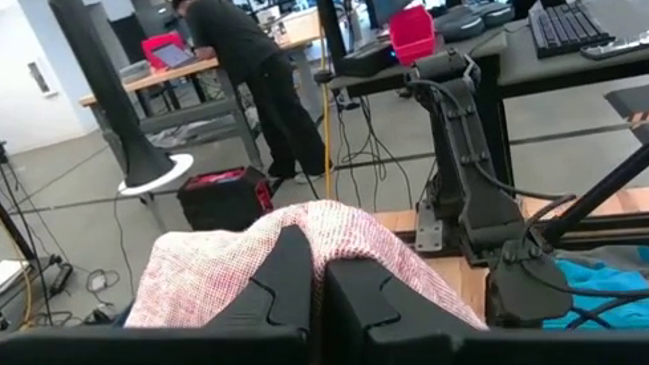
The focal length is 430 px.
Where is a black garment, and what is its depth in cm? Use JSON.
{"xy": [292, 137], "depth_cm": 282.7}
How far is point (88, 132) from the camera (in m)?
5.524
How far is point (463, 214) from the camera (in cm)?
51.3
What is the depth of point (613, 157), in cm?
229.0
